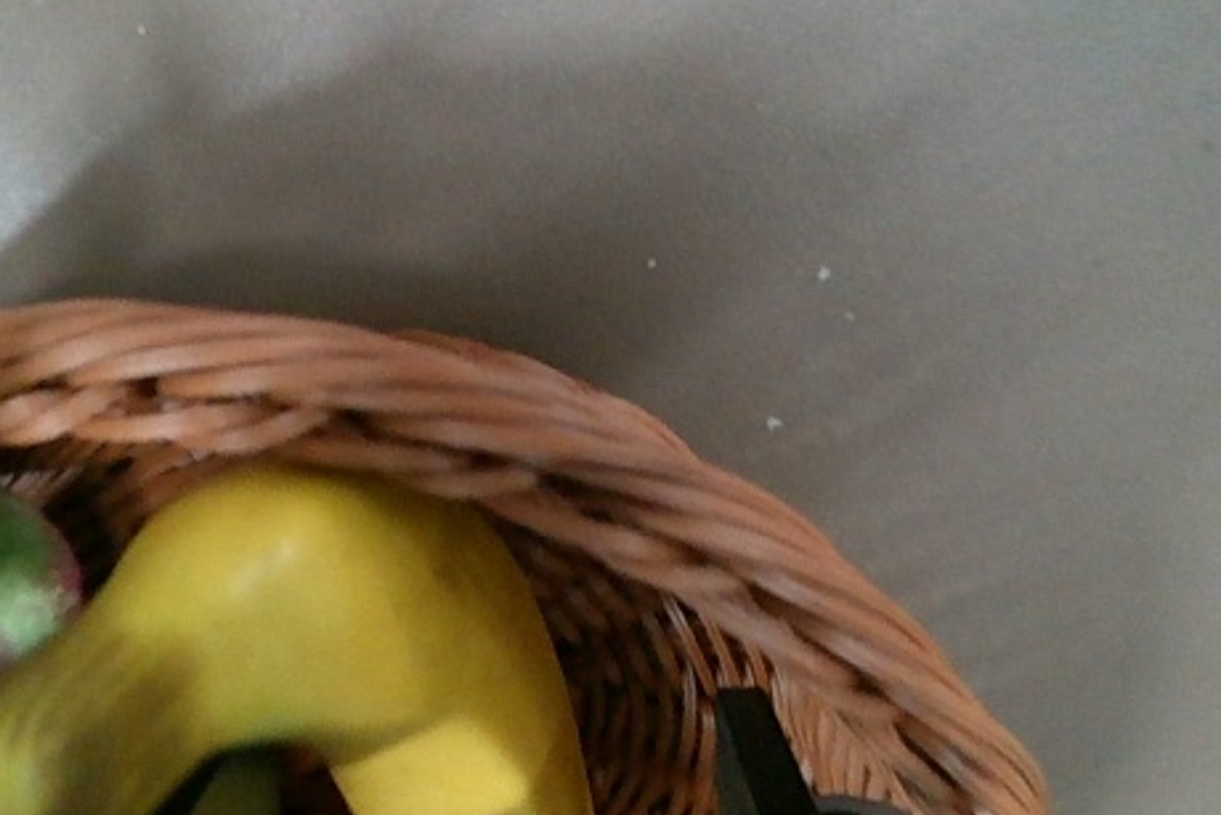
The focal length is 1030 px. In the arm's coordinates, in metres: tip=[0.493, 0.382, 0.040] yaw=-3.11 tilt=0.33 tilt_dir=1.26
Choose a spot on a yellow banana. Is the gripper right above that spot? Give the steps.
Yellow banana: at (428, 704)
Going straight down, the gripper lands at: (495, 734)
Gap right in the picture ≈ -0.005 m
Gap up in the picture ≈ 0.024 m
Picture right, in the arm's axes = (cos(yaw), sin(yaw)) = (cos(-3.11), sin(-3.11)) = (-1.000, -0.032)
Picture up, in the arm's axes = (-sin(yaw), cos(yaw)) = (0.032, -1.000)
Move = gap right × picture right + gap up × picture up = -0.005 × (-1.000, -0.032) + 0.024 × (0.032, -1.000) = (0.006, -0.024) m
Goal = tip + move = (0.493, 0.382) + (0.006, -0.024) = (0.499, 0.358) m
Length of the move = √(0.006² + (-0.024)²) = 0.025 m
Lined up (within 0.02 m)? 0.025 ≥ 0.02, so no
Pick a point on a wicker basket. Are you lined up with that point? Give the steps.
Wicker basket: at (508, 420)
Going straight down, the gripper lands at: (495, 734)
Gap right in the picture ≈ 0.007 m
Gap up in the picture ≈ 0.068 m
Picture right, in the arm's axes = (cos(yaw), sin(yaw)) = (cos(-3.11), sin(-3.11)) = (-1.000, -0.032)
Picture up, in the arm's axes = (-sin(yaw), cos(yaw)) = (0.032, -1.000)
Move = gap right × picture right + gap up × picture up = 0.007 × (-1.000, -0.032) + 0.068 × (0.032, -1.000) = (-0.005, -0.068) m
Goal = tip + move = (0.493, 0.382) + (-0.005, -0.068) = (0.488, 0.314) m
Length of the move = √((-0.005)² + (-0.068)²) = 0.068 m
Lined up (within 0.02 m)? 0.068 ≥ 0.02, so no
